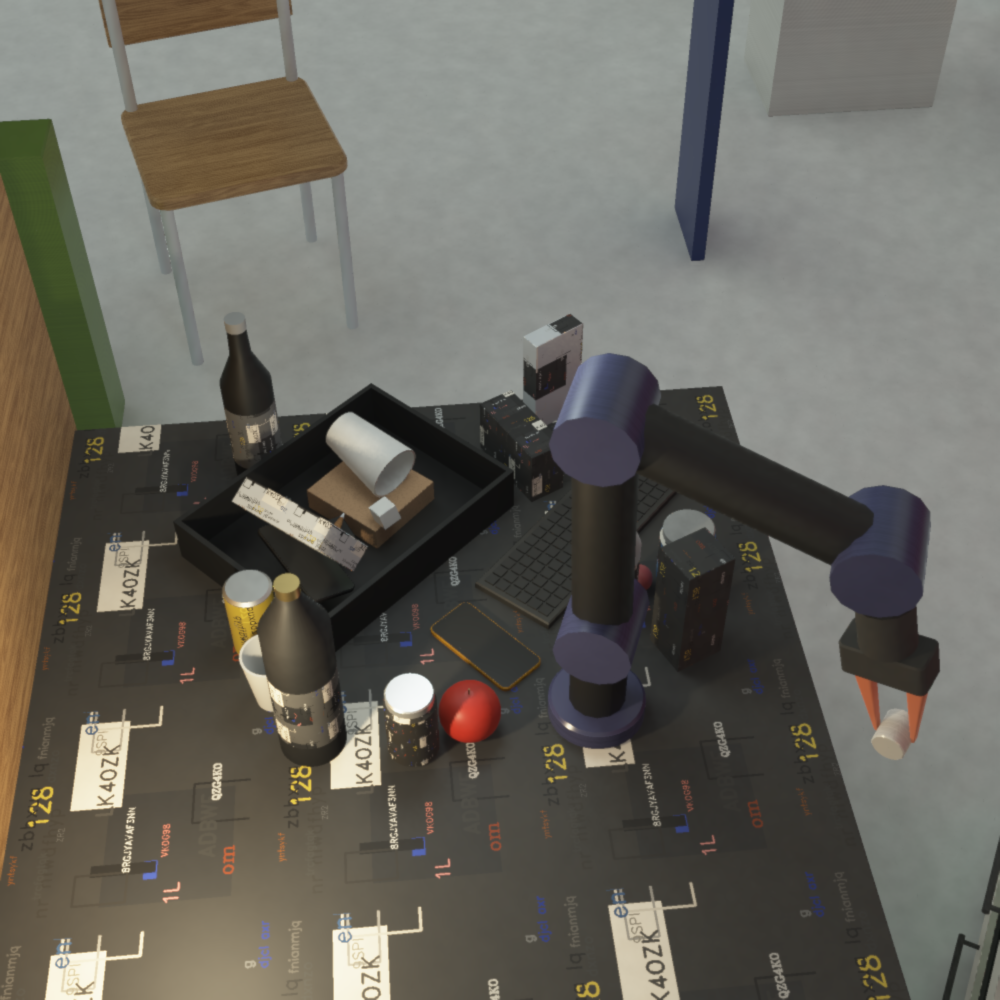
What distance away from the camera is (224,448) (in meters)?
2.269

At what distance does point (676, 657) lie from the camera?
1938 millimetres

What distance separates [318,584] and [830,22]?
2673mm

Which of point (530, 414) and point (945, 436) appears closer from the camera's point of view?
point (530, 414)

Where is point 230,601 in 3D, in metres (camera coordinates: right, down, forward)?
(-0.356, 0.134, 1.891)

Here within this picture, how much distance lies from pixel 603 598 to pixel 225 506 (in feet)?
2.260

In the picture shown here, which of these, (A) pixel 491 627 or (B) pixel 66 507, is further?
(B) pixel 66 507

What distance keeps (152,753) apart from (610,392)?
810 mm

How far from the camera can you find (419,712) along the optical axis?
1769 mm

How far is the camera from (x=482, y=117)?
13.558 ft

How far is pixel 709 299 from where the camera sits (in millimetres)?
3533

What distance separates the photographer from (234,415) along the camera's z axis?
2.104 metres

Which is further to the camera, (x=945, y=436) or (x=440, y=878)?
(x=945, y=436)

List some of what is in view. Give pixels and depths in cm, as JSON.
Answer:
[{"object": "block", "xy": [384, 512], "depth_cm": 206.5}, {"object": "box", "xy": [520, 444], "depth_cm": 213.4}]

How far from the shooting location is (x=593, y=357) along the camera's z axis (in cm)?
154.9

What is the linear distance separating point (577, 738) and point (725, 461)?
0.509 m

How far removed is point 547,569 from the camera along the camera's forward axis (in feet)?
6.769

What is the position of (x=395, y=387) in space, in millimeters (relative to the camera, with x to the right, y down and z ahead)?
(-242, -260, 3312)
